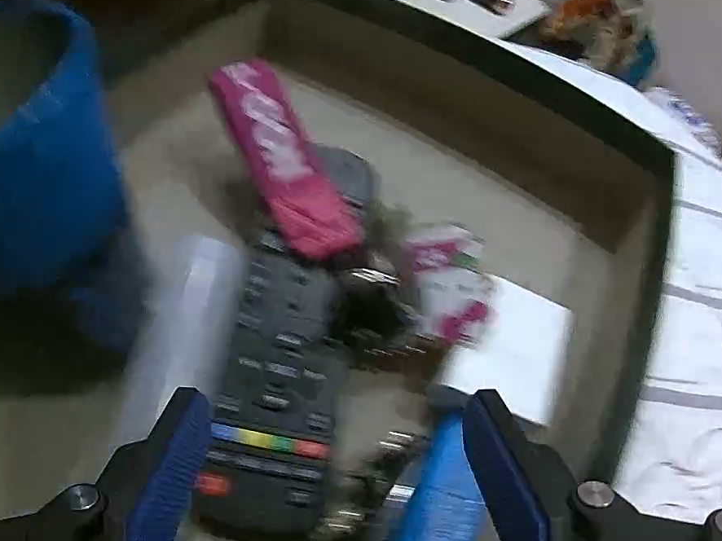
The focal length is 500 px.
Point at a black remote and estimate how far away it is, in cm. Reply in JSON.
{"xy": [263, 477], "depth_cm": 14.2}
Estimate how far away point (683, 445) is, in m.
0.175
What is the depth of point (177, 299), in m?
0.159
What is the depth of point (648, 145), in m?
0.193
